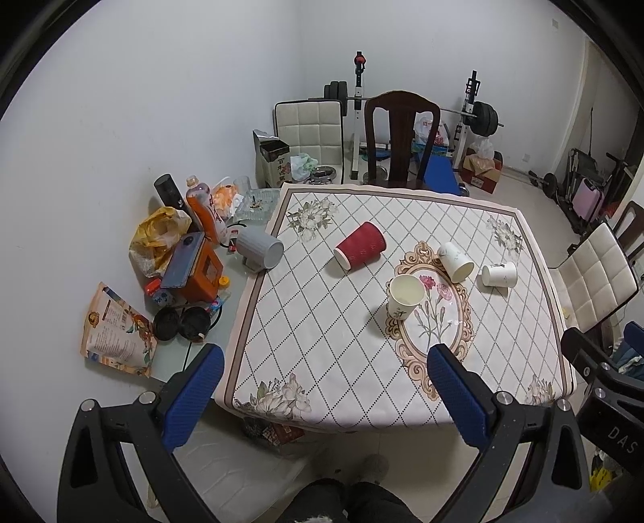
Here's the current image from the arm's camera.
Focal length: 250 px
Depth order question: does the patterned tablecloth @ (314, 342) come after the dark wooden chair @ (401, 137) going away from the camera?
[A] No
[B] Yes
[A] No
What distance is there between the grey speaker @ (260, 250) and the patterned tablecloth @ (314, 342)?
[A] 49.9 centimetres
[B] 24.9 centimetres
[B] 24.9 centimetres
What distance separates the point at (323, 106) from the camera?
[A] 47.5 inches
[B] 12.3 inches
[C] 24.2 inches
[A] 47.5 inches
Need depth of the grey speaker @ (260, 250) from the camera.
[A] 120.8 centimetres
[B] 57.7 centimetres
[B] 57.7 centimetres
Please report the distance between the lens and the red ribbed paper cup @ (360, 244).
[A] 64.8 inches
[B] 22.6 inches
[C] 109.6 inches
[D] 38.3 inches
[B] 22.6 inches
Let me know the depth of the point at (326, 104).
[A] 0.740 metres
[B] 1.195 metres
[B] 1.195 metres
